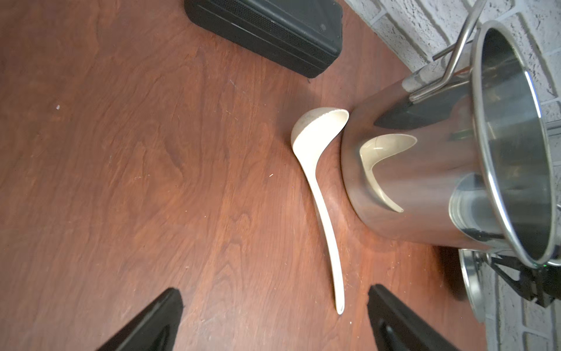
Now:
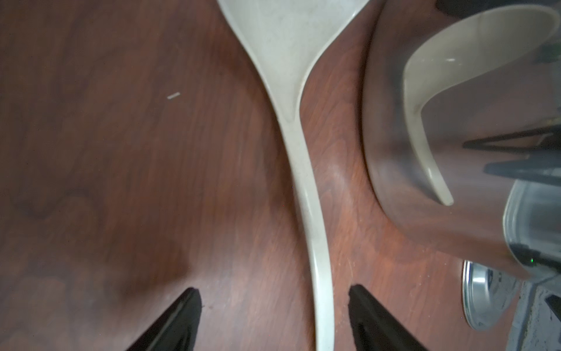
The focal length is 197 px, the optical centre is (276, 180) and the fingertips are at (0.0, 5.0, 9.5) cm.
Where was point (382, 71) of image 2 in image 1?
[348, 155]
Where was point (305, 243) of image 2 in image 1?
[323, 236]
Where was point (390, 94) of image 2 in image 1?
[352, 164]
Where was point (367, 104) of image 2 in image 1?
[344, 168]
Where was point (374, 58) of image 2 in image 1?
[344, 148]
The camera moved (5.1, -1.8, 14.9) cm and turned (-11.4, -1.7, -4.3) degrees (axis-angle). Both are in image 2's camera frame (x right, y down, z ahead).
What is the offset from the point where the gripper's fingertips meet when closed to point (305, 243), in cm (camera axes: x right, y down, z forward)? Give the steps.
In image 1: (323, 236)
Lens distortion: small
With the camera's turn undone = (323, 236) rotated by (11.4, 1.7, 4.3) degrees = (325, 199)
Disparity in y = 199 − 243 = -44 px
Pixels from centre = 199 − 180 = 19 px
Depth = (focal length × move down − pixels from centre × move ahead) ÷ disparity = (197 × (-1.8) − 19 × 14.9) ÷ (-44) = (-354.6 − 283.1) ÷ (-44) = -637.7 ÷ (-44) = 14.5 cm
Right of the camera ≈ 2.1 cm
Down from the camera ≈ 4.3 cm
From the fingertips = (right, down, depth) − fingertips = (2.1, 4.3, 14.5) − (0.0, 5.0, 9.5) = (2.1, -0.7, 5.0) cm
Between the fingers? no
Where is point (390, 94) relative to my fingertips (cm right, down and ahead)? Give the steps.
In image 1: (352, 164)
Lens distortion: small
With the camera's turn undone = (352, 164) rotated by (11.4, 1.7, 4.3) degrees = (364, 129)
Disparity in y = 129 − 94 = 35 px
Pixels from centre = 129 − 180 = -51 px
Depth = (focal length × move down − pixels from centre × move ahead) ÷ disparity = (197 × (-1.8) − (-51) × 14.9) ÷ 35 = (-354.6 − (-759.9)) ÷ 35 = 405.3 ÷ 35 = 11.6 cm
Right of the camera ≈ 6.7 cm
Down from the camera ≈ -4.8 cm
From the fingertips = (right, down, depth) − fingertips = (6.7, -4.8, 11.6) − (0.0, 5.0, 9.5) = (6.7, -9.8, 2.1) cm
Between the fingers? no
